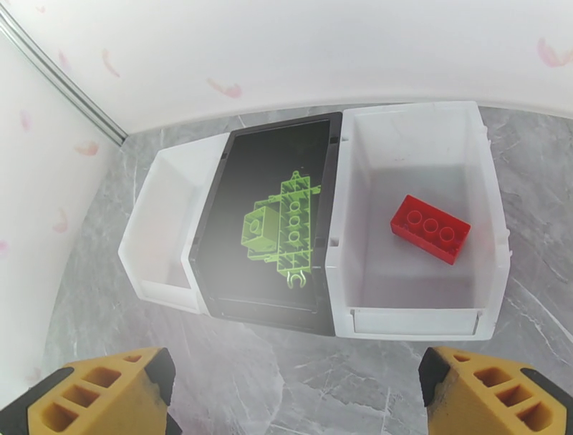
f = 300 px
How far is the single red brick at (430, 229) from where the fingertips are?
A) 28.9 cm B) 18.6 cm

B

